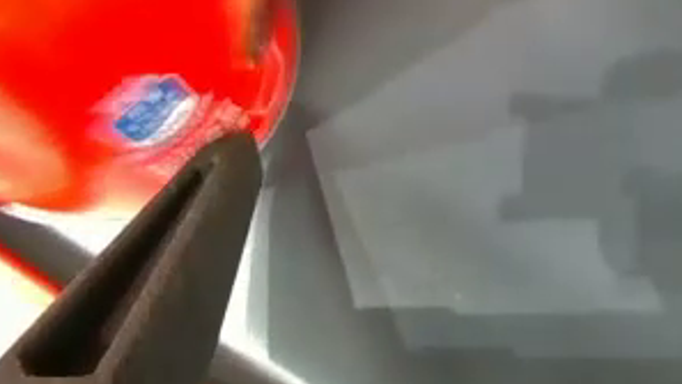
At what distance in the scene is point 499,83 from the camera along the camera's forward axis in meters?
0.147

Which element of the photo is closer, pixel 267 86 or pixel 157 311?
pixel 157 311

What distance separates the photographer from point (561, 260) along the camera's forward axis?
0.139 metres

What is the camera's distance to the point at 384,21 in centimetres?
15.2

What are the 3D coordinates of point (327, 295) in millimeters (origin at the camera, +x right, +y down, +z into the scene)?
(-2, 19, 142)

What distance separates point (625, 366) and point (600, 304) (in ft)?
0.040

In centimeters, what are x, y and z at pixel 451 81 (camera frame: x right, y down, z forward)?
(2.2, -2.2, 14.8)

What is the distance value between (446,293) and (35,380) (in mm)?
74

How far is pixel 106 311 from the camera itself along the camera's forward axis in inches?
3.75

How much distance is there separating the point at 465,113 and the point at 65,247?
7.7 cm

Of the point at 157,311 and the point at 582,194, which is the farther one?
the point at 582,194

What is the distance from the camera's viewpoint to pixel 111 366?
0.085 m

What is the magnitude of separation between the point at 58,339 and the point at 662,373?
102 millimetres

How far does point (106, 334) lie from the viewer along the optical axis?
0.307ft

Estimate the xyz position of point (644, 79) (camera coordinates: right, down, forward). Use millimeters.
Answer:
(62, -23, 146)

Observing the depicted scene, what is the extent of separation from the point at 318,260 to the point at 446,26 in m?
0.053

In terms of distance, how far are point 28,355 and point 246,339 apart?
0.059 meters

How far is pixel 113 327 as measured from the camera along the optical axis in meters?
0.094

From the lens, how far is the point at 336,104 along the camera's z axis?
14.9 centimetres

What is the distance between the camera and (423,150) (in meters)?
0.145

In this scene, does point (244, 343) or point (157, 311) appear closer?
point (157, 311)
